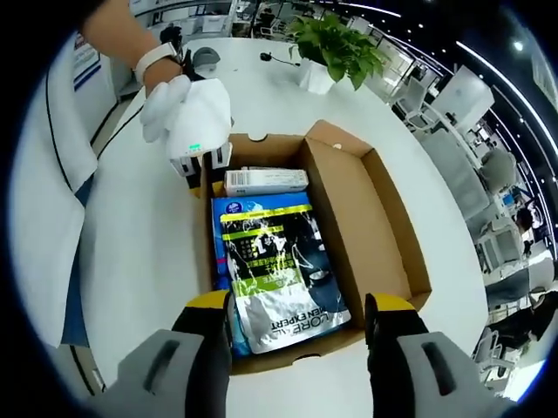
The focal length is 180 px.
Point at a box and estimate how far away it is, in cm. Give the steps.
Location: (253, 182)
Opposite edges: (224, 183), (307, 179)
Apparent size = sqrt((307 - 224)^2 + (183 - 179)^2) = 83 px
Actual size ≈ 11.8 cm
Depth = focal length * actual size / apparent size = 180 * 11.8 / 83 = 25.6 cm
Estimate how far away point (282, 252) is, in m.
0.210
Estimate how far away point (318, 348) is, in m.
0.150
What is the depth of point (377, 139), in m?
0.533
